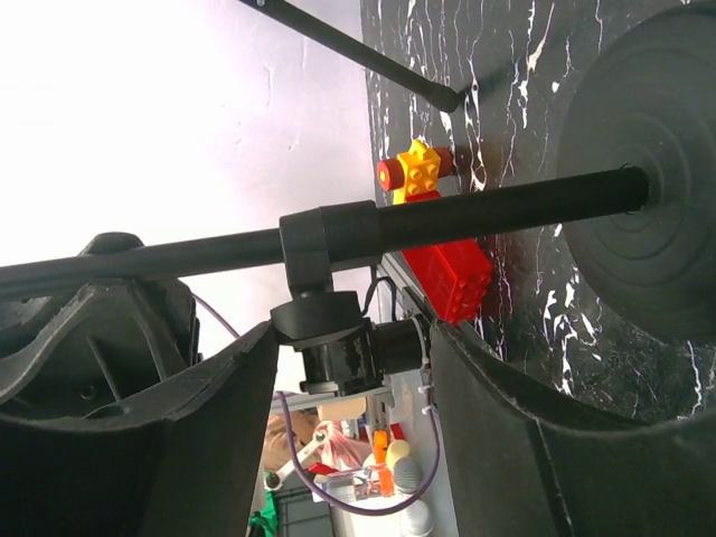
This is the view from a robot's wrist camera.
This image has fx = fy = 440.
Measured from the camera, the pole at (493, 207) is 143 mm away.
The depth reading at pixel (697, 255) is 140 mm.
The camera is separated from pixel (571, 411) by 74 mm.
